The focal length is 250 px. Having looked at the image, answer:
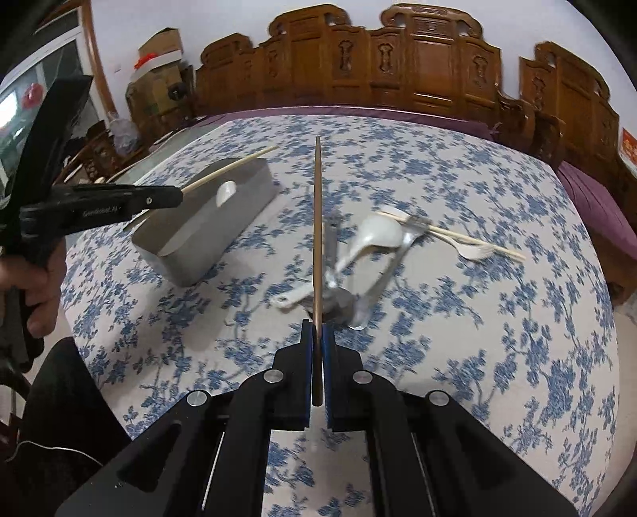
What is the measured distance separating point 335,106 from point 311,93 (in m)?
0.20

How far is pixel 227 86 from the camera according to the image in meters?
1.33

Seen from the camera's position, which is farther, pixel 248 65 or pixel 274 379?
pixel 248 65

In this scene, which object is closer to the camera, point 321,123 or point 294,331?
point 294,331

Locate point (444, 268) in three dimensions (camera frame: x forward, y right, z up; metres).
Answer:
(0.233, 0.134, 0.000)

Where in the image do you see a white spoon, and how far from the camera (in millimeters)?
(378, 235), 250 millimeters

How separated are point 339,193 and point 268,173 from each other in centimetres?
10.5

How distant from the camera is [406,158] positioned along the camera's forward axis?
0.40 metres

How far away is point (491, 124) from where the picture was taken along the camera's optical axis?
0.80m

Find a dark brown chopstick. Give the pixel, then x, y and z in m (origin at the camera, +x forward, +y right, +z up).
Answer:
(317, 222), at (0.156, 0.000, 0.029)

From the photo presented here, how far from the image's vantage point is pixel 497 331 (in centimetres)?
17.8

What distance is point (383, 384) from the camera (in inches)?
2.93

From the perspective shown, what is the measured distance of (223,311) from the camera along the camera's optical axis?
234 millimetres

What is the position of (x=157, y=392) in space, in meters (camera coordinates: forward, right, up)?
(0.179, -0.155, -0.121)

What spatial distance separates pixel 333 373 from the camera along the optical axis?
85mm

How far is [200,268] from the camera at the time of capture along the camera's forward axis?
0.26m

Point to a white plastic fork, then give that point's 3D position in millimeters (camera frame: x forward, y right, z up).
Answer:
(473, 250), at (236, 177, 20)

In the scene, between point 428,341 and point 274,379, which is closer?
point 274,379

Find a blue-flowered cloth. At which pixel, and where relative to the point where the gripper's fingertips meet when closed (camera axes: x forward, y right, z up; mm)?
(477,318), offset (62, 150, -11)

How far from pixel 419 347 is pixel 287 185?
30.4 centimetres

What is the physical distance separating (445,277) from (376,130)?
438 mm
